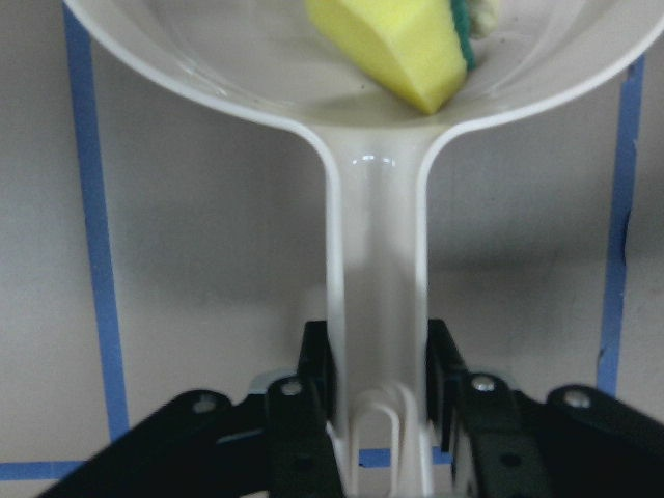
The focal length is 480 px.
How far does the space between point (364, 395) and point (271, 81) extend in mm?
119

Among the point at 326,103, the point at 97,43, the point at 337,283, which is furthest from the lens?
the point at 97,43

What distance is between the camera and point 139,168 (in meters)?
0.214

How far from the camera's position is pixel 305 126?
0.143 metres

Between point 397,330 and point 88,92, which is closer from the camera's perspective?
point 397,330

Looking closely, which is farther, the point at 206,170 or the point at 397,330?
the point at 206,170

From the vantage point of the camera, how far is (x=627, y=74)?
21.8cm

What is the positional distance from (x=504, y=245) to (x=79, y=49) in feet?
0.686

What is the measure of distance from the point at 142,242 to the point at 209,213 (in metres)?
0.033

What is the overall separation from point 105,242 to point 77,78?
0.073 metres

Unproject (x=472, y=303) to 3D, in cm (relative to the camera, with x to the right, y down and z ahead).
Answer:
(6.3, 2.6, 22.3)

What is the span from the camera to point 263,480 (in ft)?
0.354

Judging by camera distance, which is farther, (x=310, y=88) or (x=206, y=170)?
(x=206, y=170)

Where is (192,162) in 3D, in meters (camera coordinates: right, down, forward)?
(-0.064, -0.038, 0.214)

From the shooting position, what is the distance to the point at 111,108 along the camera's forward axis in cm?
21.2

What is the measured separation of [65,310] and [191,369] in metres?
0.062

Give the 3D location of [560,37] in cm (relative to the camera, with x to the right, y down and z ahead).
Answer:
(8.1, -7.6, 17.2)

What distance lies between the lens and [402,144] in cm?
14.6

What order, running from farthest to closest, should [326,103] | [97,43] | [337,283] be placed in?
[97,43] > [326,103] > [337,283]

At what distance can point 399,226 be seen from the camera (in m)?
0.146

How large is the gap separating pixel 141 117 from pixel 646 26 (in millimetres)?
192

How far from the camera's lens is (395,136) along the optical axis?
147mm

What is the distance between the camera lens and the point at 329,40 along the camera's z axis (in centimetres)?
18.4
